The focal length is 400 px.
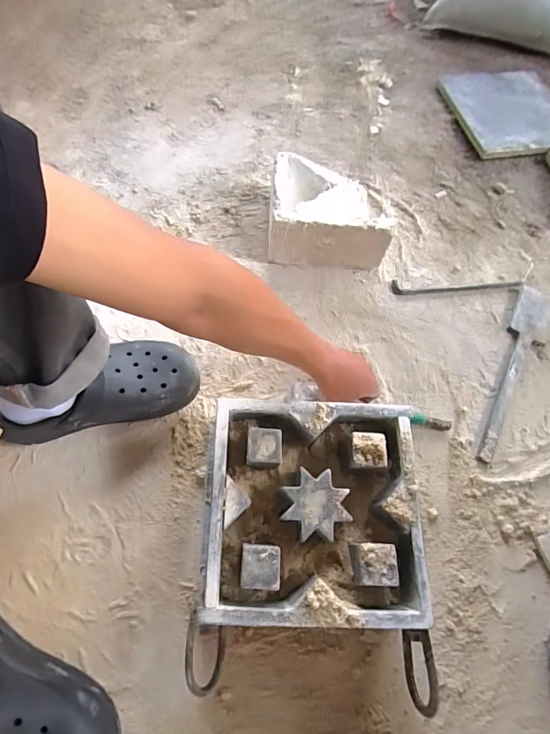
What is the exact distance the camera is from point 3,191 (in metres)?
0.185

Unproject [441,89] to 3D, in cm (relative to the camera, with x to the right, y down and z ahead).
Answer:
(37.9, -63.8, 93.4)

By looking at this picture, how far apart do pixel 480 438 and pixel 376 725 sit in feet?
1.269

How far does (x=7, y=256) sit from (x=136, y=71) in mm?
932

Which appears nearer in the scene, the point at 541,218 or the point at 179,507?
the point at 179,507

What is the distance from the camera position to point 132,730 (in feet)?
1.493

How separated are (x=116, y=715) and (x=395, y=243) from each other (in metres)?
0.802

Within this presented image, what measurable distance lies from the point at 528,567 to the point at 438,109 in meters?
0.920

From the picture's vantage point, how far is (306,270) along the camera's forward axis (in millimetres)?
716

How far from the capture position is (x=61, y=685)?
0.419 m

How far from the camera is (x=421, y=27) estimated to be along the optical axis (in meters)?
1.056

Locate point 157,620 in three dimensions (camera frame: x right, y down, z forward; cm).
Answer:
(-14.5, 31.1, 49.0)

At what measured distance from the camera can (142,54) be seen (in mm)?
916

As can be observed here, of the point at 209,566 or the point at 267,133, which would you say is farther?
the point at 267,133

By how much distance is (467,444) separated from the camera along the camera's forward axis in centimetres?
61.4

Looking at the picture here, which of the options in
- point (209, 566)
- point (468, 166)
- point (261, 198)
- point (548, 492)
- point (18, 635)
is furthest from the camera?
point (468, 166)

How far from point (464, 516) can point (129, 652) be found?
467 mm

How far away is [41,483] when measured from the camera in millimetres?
524

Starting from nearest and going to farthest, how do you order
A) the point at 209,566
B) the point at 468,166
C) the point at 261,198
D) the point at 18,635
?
the point at 209,566
the point at 18,635
the point at 261,198
the point at 468,166

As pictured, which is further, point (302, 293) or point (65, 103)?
point (65, 103)

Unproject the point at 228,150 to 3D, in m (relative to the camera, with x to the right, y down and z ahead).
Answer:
(-0.097, -0.449, 0.821)

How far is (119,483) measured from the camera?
546 mm

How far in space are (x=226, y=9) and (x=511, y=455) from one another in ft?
4.034
